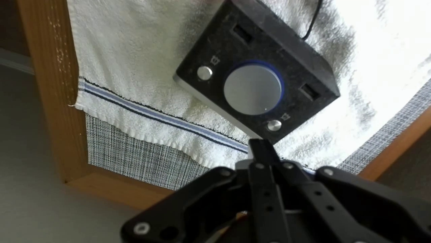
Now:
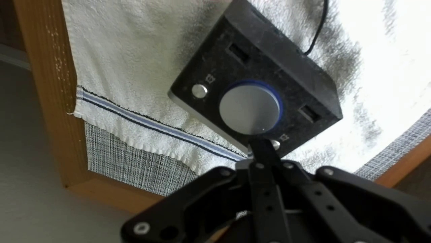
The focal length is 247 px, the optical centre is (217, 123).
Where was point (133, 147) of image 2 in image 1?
[134, 138]
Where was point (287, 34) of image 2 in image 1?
[285, 20]
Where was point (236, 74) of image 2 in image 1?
[240, 55]
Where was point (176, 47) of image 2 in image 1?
[178, 35]
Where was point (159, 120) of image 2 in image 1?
[160, 110]
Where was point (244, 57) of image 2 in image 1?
[247, 38]
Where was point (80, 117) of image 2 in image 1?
[82, 109]
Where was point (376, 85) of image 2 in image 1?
[370, 68]
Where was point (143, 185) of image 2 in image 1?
[144, 177]
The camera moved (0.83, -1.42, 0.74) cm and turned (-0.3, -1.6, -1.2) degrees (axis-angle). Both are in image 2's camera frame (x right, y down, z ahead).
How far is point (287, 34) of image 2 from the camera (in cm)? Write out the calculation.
Match in image 1: (285, 20)
Lens distortion: small
Without the rotation = (285, 20) rotated by (0.3, 1.6, 1.2) degrees = (295, 19)
Disparity in y = 19 − 34 = -15 px
Pixels from centre = 19 − 123 = -104 px
Depth = (focal length × move down − pixels from centre × move ahead) / disparity = (247 × (-1.42) − (-104) × 0.74) / (-15) = (-350.74 − (-76.96)) / (-15) = -273.78 / (-15) = 18.3 cm
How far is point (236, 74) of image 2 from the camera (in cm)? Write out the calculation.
Match in image 1: (240, 55)
Lens distortion: small
Without the rotation = (240, 55) rotated by (0.3, 1.6, 1.2) degrees = (248, 54)
Disparity in y = 54 − 74 = -20 px
Pixels from centre = 54 − 123 = -69 px
Depth = (focal length × move down − pixels from centre × move ahead) / disparity = (247 × (-1.42) − (-69) × 0.74) / (-20) = (-350.74 − (-51.06)) / (-20) = -299.68 / (-20) = 15.0 cm
